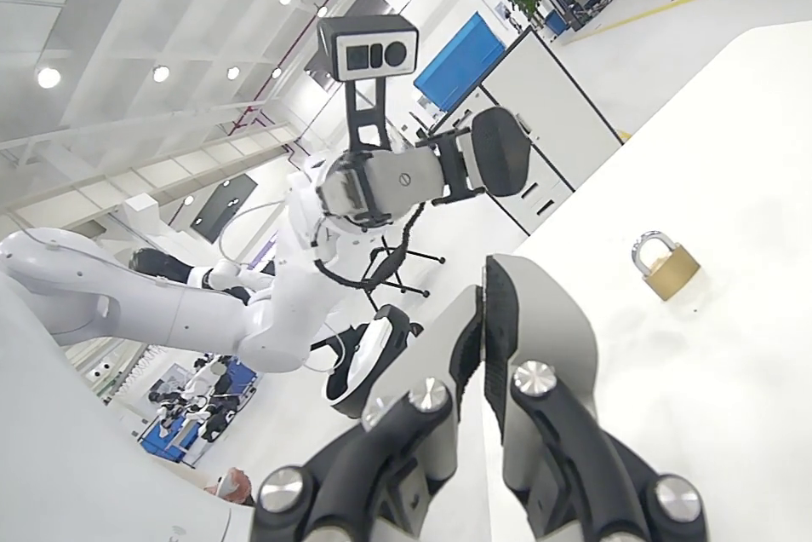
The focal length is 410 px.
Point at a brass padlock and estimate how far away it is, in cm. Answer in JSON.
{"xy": [672, 270], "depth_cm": 35.6}
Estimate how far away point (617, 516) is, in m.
0.063
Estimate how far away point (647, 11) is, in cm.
387.8
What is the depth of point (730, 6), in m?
2.590
